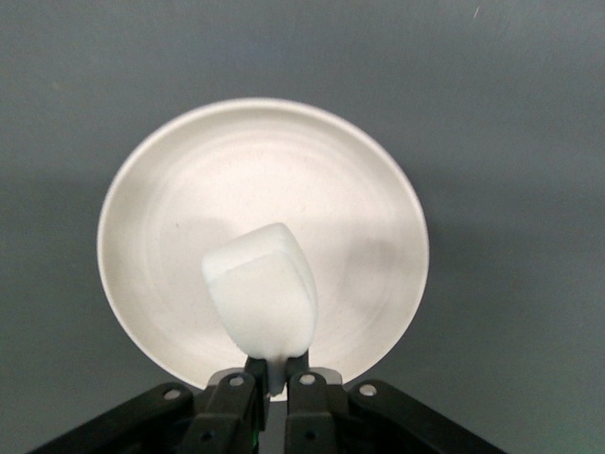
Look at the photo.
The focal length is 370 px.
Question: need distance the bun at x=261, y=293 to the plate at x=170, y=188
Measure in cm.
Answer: ~11.7 cm

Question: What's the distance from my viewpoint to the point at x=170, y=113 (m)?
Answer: ~0.217 m

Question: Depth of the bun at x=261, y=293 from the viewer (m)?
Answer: ~0.137 m

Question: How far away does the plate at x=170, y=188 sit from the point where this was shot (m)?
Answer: ~0.221 m

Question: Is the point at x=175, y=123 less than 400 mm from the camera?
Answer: Yes

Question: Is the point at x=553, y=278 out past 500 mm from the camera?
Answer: No

